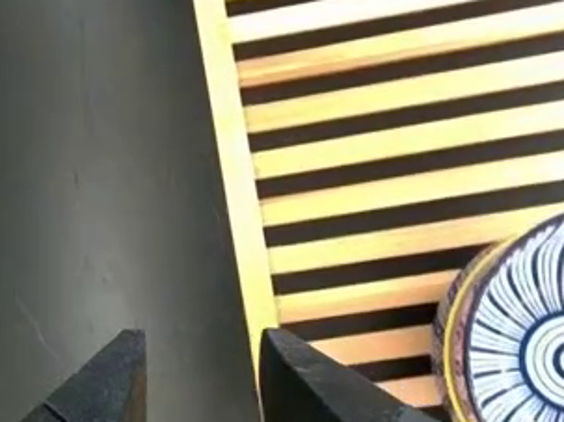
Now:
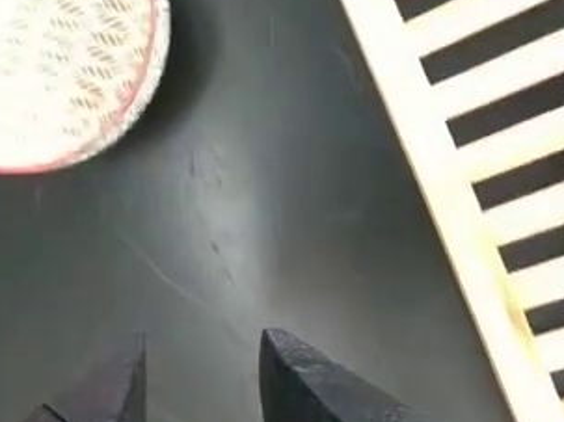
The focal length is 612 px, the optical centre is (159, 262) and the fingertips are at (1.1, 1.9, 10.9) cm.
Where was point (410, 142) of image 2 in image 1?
[244, 280]
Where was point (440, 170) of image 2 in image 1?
[261, 307]
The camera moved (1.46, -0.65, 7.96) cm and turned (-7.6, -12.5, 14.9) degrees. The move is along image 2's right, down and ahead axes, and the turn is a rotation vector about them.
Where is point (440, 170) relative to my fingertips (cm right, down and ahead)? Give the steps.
Same point in image 1: (261, 307)
Lens distortion: small, but the parallax is too slight for a reliable depth
Depth by eye ≈ 23.7 cm
Right of the camera = (x - centre x) * depth / focal length = (440 - 159) * 23.7 / 612 = 10.9 cm
Down from the camera = (y - centre y) * depth / focal length = (170 - 262) * 23.7 / 612 = -3.6 cm
From the fingertips = (right, down, depth) - fingertips = (10.9, -3.6, 23.7) - (1.1, 1.9, 10.9) = (9.8, -5.5, 12.8) cm
If I closed now, would that point be between the fingertips? no
